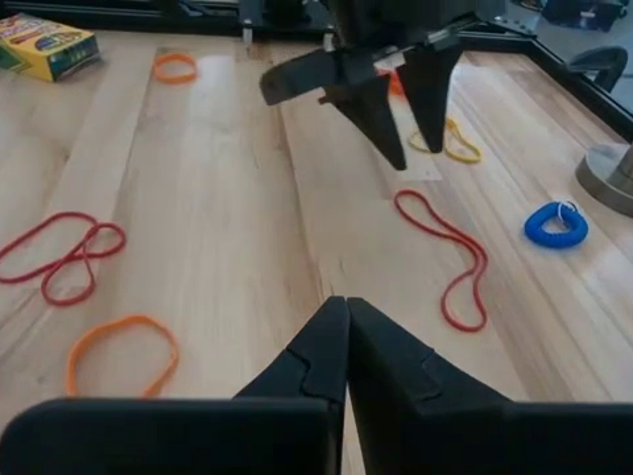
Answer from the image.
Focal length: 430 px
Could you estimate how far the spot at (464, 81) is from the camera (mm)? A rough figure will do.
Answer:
545
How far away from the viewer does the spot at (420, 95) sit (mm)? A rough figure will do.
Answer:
323
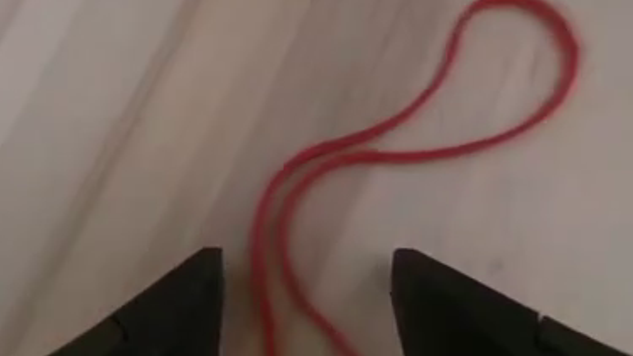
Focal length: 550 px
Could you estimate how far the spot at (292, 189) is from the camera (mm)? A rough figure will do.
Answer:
118
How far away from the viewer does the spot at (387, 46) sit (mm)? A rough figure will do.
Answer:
122
